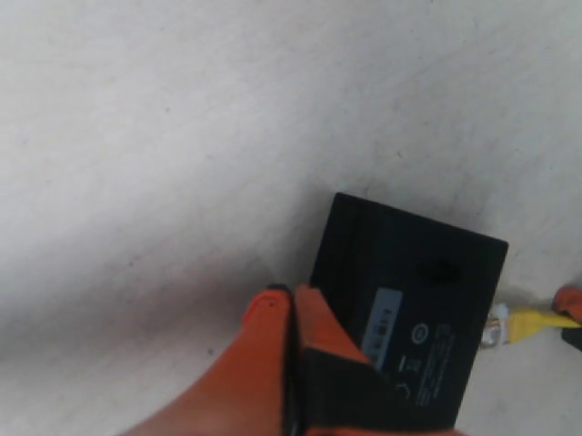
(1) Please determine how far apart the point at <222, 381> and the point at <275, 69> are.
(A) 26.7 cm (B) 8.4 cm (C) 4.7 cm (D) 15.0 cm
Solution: (B) 8.4 cm
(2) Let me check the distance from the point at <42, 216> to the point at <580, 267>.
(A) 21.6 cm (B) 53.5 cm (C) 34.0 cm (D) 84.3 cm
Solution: (A) 21.6 cm
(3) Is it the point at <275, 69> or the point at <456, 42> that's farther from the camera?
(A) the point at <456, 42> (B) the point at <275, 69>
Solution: (A) the point at <456, 42>
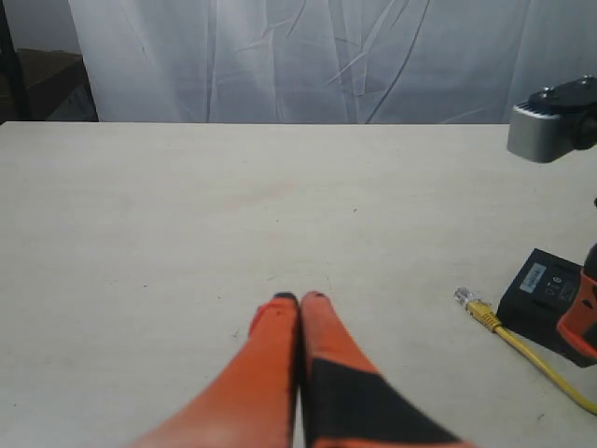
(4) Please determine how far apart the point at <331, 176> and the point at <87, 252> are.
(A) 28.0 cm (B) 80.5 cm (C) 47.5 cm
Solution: (A) 28.0 cm
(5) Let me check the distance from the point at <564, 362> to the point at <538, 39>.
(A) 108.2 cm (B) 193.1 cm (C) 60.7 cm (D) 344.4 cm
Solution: (C) 60.7 cm
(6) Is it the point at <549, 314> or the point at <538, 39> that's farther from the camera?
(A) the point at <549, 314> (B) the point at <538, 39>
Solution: (B) the point at <538, 39>
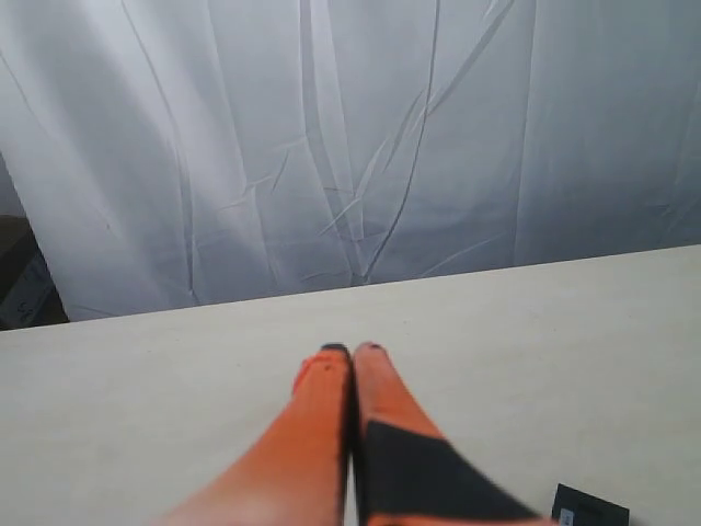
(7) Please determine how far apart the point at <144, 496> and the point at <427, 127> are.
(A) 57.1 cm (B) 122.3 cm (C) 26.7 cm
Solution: (A) 57.1 cm
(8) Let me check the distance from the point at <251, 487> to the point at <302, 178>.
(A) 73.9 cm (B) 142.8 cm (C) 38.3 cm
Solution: (A) 73.9 cm
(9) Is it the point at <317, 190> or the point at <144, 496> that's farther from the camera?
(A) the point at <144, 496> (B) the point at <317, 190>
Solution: (B) the point at <317, 190>
